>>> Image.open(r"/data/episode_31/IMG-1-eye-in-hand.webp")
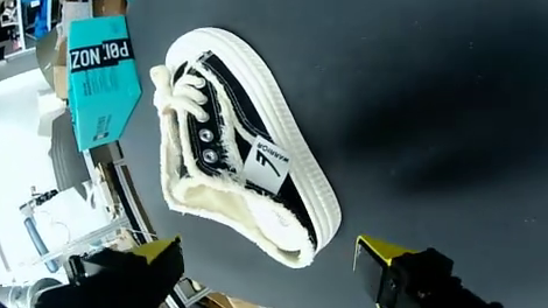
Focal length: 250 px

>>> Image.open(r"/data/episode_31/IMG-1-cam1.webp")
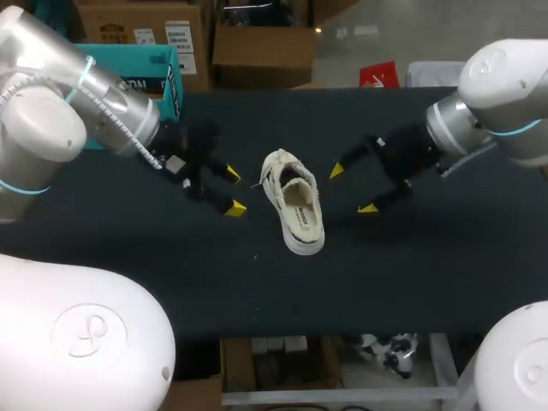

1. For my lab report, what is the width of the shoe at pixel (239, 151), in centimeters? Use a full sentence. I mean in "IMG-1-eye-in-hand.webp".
Side to side, the width of the shoe at pixel (239, 151) is about 14.0 cm.
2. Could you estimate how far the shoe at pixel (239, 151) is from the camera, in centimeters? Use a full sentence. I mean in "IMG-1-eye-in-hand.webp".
From the look of it, the shoe at pixel (239, 151) is 18.9 cm from the camera.
